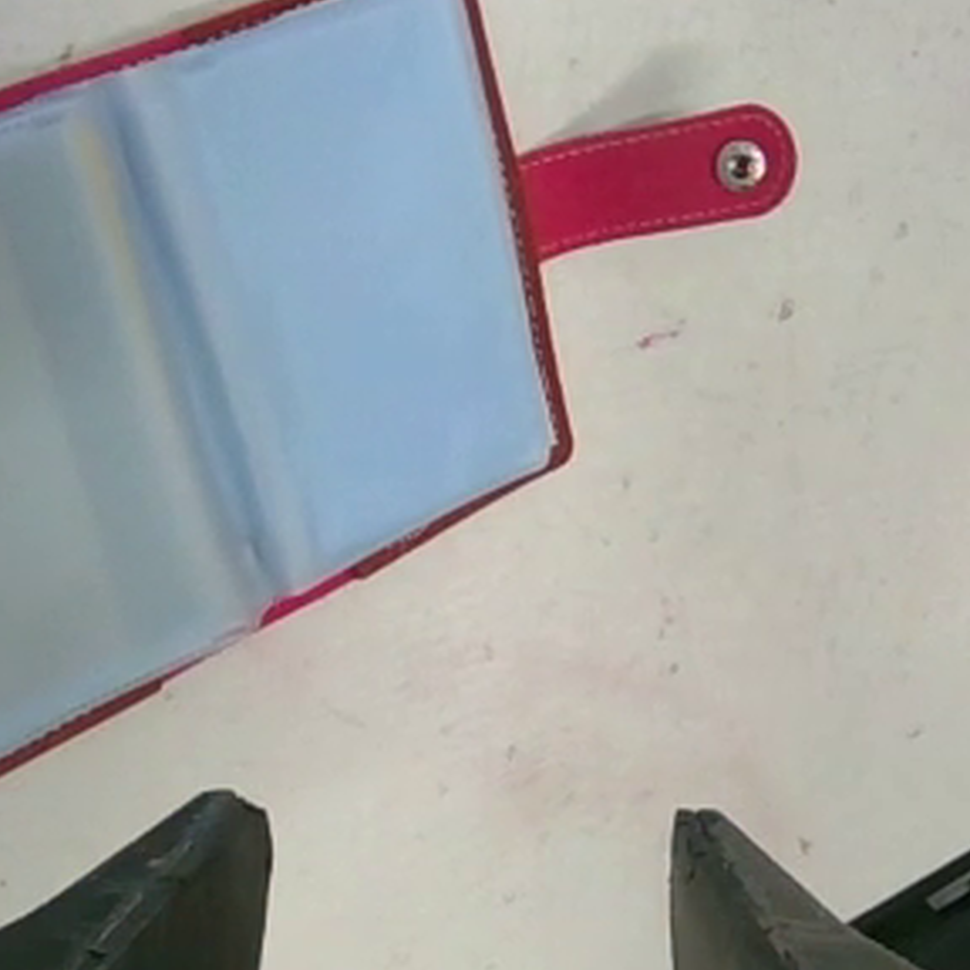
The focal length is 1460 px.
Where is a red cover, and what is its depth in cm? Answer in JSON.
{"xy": [611, 186], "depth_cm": 28.7}
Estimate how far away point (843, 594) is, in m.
0.395
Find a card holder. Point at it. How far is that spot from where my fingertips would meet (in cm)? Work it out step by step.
Where the fingertips would meet: pixel (460, 834), depth ~ 14.9 cm
Card holder: pixel (75, 365), depth ~ 24.1 cm
Forward = object depth - fingertip depth = 24.1 - 14.9 = 9.2 cm
Right of the fingertips ~ -6.7 cm
Down from the fingertips ~ -6.7 cm
Straight-line distance = sqrt(forward**2 + right**2 + down**2) = sqrt(9.2**2 + (-6.7)**2 + (-6.7)**2) = 13.2 cm
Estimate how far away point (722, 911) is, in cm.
11.2
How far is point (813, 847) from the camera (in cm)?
42.5
